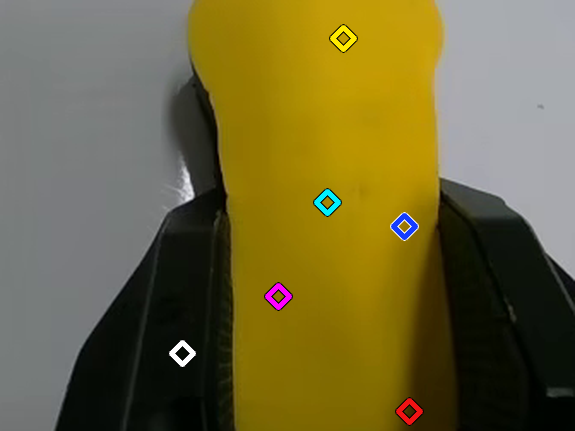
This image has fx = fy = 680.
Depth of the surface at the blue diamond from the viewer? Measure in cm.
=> 8.9cm
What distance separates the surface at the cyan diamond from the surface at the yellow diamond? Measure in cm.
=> 2.4cm
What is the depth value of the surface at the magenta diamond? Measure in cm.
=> 8.7cm
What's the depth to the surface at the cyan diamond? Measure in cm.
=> 8.9cm
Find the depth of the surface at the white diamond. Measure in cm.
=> 6.6cm
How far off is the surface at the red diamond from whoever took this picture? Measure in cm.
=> 8.7cm
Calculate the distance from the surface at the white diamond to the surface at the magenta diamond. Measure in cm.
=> 2.3cm
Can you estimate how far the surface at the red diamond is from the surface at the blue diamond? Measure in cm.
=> 2.3cm
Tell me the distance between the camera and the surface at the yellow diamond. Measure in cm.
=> 9.3cm
